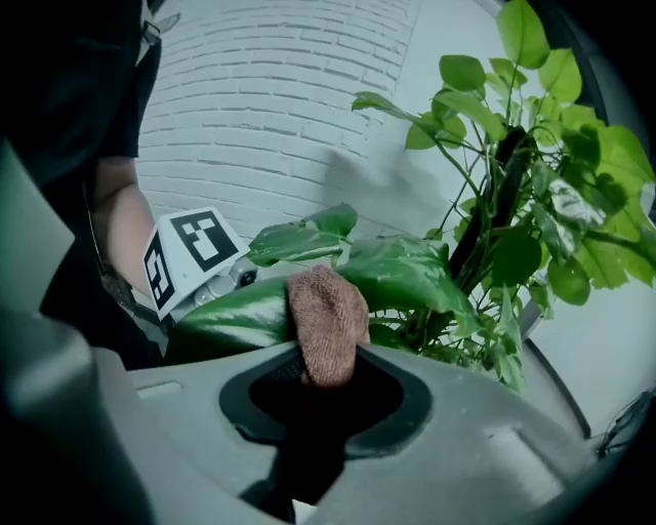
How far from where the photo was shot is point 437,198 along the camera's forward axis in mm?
495

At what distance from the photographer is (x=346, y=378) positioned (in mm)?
79

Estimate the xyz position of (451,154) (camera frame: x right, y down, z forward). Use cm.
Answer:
(43.8, -38.8, 40.6)

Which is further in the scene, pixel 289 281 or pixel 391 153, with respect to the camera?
pixel 391 153

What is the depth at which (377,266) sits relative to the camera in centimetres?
11.6

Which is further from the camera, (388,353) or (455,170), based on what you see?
(455,170)

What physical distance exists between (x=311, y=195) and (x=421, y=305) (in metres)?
0.494

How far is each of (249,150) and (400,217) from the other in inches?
22.64

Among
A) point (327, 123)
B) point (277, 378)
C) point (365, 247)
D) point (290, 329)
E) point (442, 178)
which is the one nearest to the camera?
point (277, 378)

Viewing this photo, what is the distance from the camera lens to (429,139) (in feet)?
0.995

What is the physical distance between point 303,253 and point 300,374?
0.164m

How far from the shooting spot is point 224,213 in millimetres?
501

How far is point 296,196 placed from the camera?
494 mm

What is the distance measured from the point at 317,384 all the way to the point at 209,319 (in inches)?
3.27

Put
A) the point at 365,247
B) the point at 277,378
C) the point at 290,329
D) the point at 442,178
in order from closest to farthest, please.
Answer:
the point at 277,378 → the point at 290,329 → the point at 365,247 → the point at 442,178

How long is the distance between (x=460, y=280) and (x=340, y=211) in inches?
11.03

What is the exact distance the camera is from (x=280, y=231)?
279 mm

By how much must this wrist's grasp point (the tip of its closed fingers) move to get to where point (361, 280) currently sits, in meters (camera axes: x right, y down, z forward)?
(0.030, -0.039, 0.007)

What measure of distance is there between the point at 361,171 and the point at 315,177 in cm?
15.2

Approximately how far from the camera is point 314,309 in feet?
0.309

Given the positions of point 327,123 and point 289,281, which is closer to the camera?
point 289,281

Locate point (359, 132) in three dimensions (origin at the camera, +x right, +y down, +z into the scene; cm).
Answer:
(9.2, -40.7, 40.2)

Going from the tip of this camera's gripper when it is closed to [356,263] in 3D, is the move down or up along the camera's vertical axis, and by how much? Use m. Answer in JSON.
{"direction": "up", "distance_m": 0.052}

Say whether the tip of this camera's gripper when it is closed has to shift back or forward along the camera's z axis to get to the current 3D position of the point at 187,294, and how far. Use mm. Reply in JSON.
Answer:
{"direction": "back", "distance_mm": 29}

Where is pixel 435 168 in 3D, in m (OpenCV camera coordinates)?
(0.377, -0.334, 0.445)

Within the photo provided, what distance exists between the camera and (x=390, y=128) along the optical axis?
39.1cm

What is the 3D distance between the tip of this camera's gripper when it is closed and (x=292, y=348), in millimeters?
27
